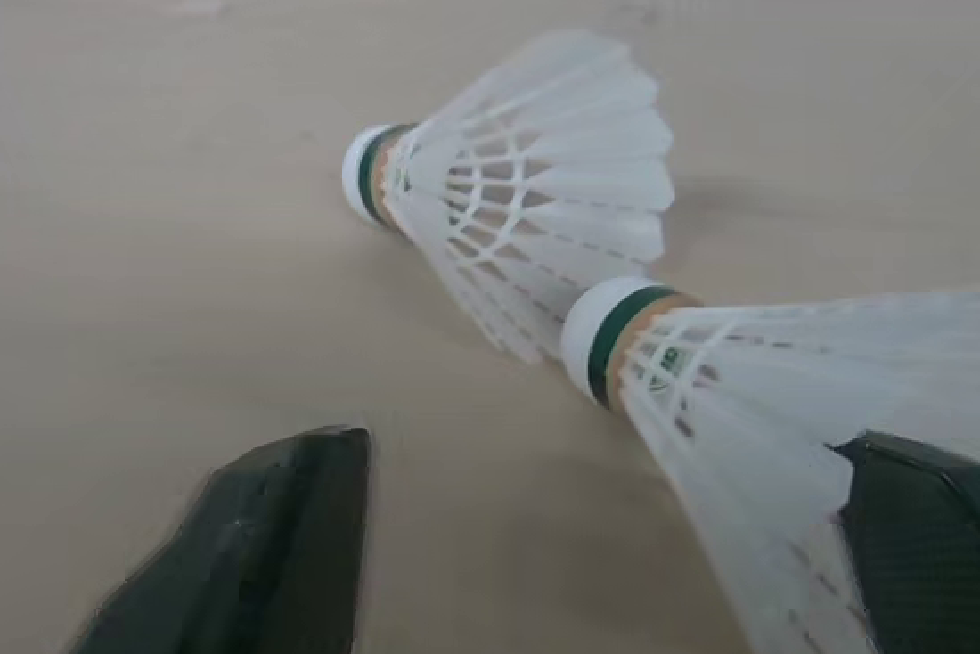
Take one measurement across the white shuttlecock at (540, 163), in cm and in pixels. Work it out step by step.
Physical size ≈ 6.1 cm
Edge pixels: (435, 269), (637, 67)
Size in pixels = sqrt((637 - 435)^2 + (269 - 67)^2) = 286 px
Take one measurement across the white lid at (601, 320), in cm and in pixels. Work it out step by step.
Physical size ≈ 2.1 cm
Edge pixels: (569, 377), (627, 276)
Size in pixels = sqrt((627 - 569)^2 + (377 - 276)^2) = 116 px
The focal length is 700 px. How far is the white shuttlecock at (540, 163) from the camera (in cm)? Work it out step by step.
Distance from the camera = focal length * physical size / size in pixels = 700 * 6.1 / 286 = 14.9 cm
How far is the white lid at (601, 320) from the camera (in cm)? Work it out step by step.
Distance from the camera = focal length * physical size / size in pixels = 700 * 2.1 / 116 = 12.7 cm
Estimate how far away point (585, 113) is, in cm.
14.9
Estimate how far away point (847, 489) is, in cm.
8.8
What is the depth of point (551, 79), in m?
0.15
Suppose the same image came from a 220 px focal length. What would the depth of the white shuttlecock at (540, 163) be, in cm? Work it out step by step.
Distance from the camera = focal length * physical size / size in pixels = 220 * 6.1 / 286 = 4.7 cm
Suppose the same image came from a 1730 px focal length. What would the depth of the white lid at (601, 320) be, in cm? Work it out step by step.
Distance from the camera = focal length * physical size / size in pixels = 1730 * 2.1 / 116 = 31.3 cm
